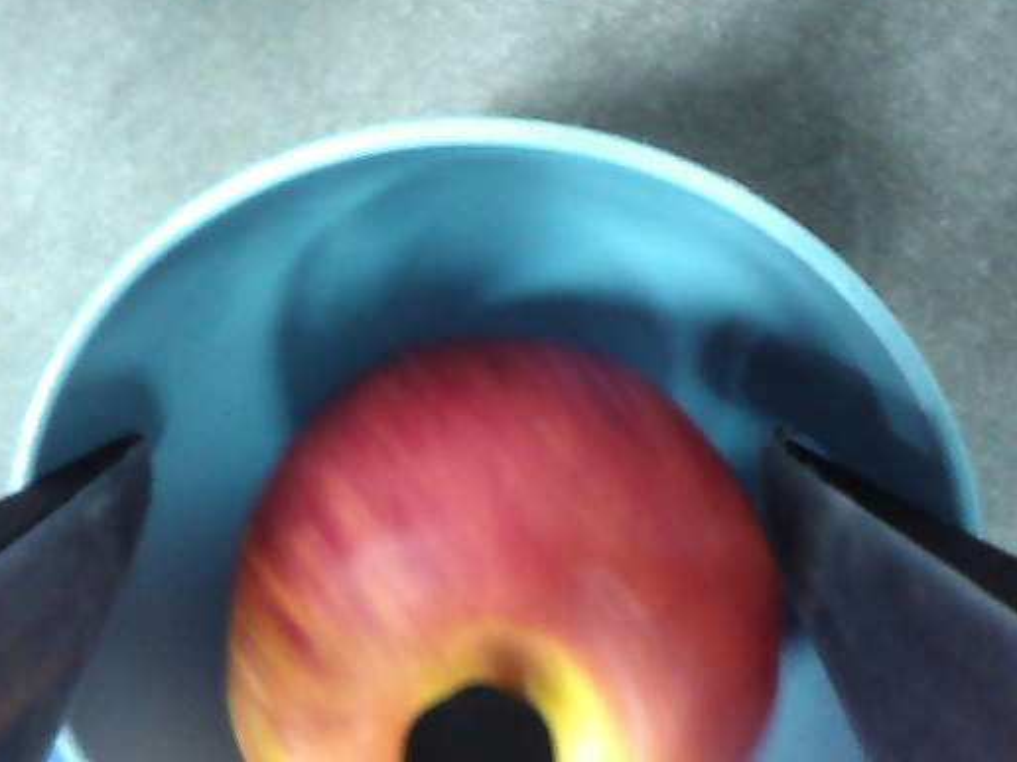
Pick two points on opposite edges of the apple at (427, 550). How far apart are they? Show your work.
Physical size ≈ 6.0 cm
Edges: (241, 550), (769, 550)
Size in the image = 769 − 241 = 528 px
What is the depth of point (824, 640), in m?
0.116
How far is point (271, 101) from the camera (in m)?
0.166
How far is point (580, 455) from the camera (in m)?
0.093
